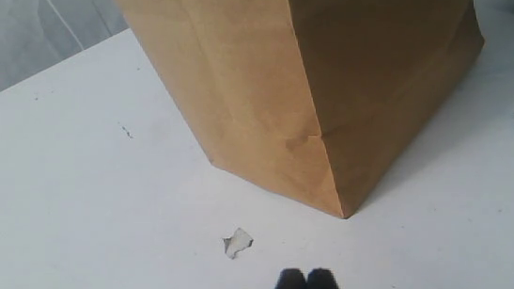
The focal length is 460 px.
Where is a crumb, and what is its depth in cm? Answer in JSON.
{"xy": [237, 244], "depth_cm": 32.0}
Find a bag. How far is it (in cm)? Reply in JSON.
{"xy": [310, 69], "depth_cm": 22.4}
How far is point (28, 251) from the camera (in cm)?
37.0
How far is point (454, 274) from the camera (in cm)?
26.4
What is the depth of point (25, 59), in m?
0.701
